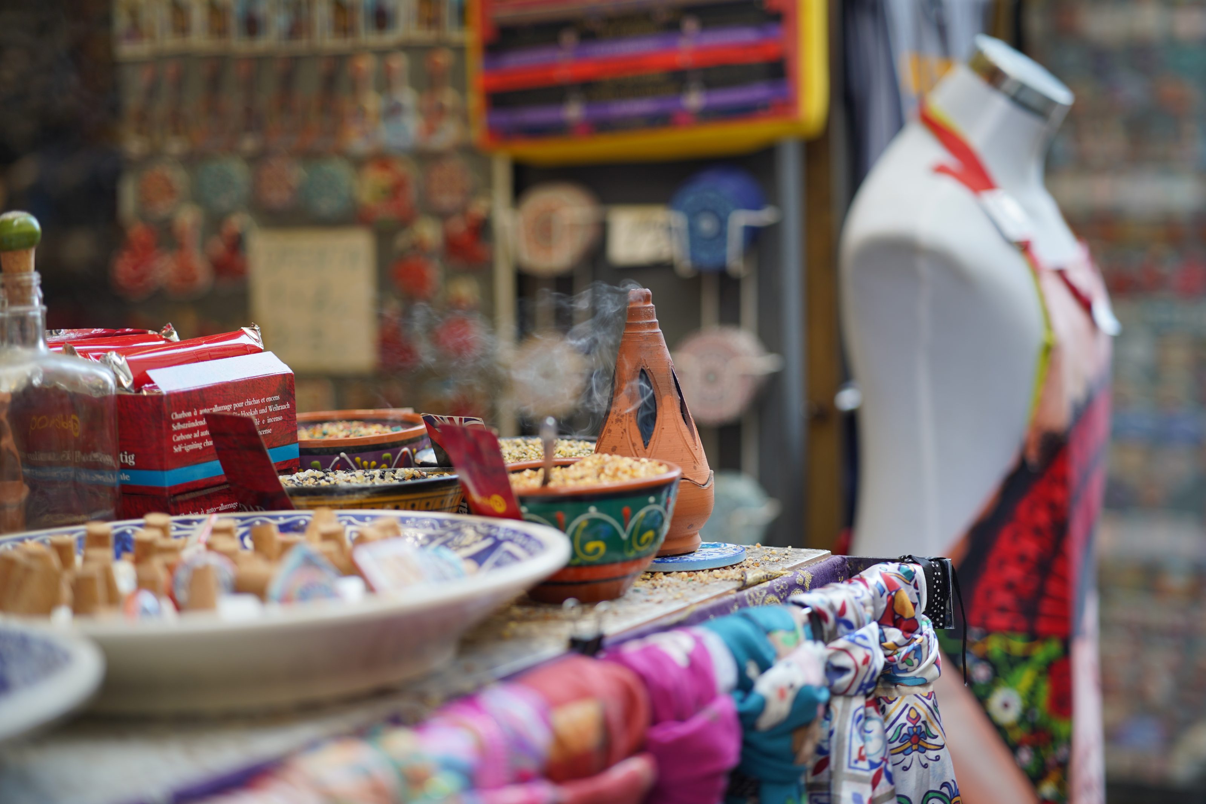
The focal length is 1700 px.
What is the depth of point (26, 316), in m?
1.143
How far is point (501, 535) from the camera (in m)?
1.050
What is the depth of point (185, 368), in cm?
120.5
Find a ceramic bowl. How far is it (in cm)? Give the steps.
Location: (384, 495)
Edges: (290, 497), (463, 494)
Size in pixels = sqrt((463 - 290)^2 + (497 - 494)^2) = 173 px
Physical size ≈ 11.9 cm
Distance from the camera = focal length * physical size / size in pixels = 1700 * 11.9 / 173 = 116.9 cm
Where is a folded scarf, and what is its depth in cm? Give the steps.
Location: (590, 714)
Edges: (576, 656), (602, 769)
Size in pixels = sqrt((602 - 576)^2 + (769 - 656)^2) = 116 px
Physical size ≈ 6.3 cm
Distance from the camera = focal length * physical size / size in pixels = 1700 * 6.3 / 116 = 92.3 cm
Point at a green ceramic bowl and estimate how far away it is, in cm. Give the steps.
Location: (602, 530)
Edges: (528, 592), (677, 493)
Size in pixels = sqrt((677 - 528)^2 + (592 - 493)^2) = 179 px
Physical size ≈ 11.4 cm
Distance from the camera = focal length * physical size / size in pixels = 1700 * 11.4 / 179 = 108.3 cm
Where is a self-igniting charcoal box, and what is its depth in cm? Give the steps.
Location: (185, 437)
Edges: (122, 482), (291, 371)
Size in pixels = sqrt((291 - 122)^2 + (482 - 371)^2) = 202 px
Physical size ≈ 14.2 cm
Distance from the camera = focal length * physical size / size in pixels = 1700 * 14.2 / 202 = 119.5 cm
